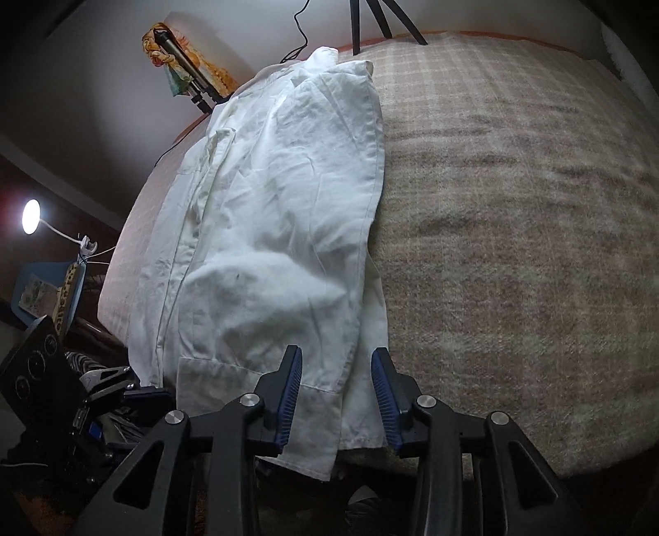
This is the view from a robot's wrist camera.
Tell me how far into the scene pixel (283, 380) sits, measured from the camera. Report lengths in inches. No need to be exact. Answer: 3 in
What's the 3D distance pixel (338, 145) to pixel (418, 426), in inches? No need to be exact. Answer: 8 in
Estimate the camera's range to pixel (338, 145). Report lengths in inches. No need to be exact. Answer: 7 in
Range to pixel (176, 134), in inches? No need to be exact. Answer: 25 in
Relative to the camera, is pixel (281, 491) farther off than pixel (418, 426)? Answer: yes
